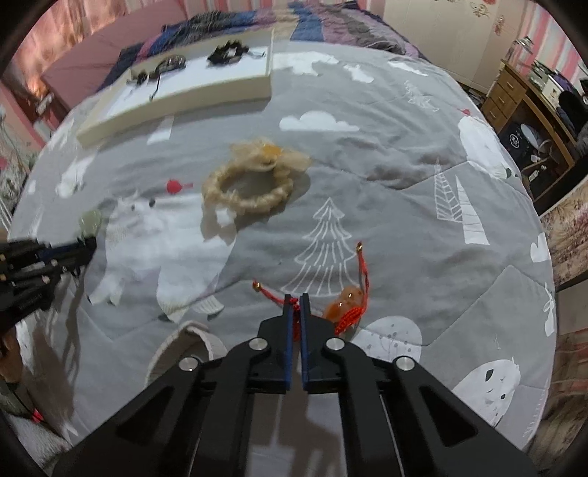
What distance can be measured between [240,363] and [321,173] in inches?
6.46

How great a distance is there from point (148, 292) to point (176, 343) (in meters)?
0.05

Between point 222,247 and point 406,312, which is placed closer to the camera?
point 406,312

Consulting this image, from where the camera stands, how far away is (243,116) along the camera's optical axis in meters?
0.22

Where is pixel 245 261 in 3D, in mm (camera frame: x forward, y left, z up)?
(161, 36, -15)

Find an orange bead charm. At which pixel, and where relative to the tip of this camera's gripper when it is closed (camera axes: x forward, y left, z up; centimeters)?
[347, 298], offset (1.9, -3.5, -0.3)

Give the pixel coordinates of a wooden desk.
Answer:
[529,102]

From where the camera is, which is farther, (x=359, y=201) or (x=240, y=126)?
(x=240, y=126)

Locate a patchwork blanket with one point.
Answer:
(312, 22)

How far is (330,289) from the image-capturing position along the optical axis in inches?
6.02

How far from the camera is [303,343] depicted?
0.274 feet

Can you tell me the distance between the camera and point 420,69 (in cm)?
29.0

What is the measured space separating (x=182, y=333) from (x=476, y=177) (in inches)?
12.61

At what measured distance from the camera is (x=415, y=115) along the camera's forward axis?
0.734 feet

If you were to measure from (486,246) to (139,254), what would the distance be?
0.32 meters

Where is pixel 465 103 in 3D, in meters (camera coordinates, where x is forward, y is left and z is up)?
(0.253, -0.296, 0.239)

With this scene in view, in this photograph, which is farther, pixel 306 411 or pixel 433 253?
pixel 433 253

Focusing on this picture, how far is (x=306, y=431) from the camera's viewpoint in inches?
4.49

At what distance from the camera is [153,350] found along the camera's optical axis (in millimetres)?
135

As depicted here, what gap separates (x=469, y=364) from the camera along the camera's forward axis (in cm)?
12.3
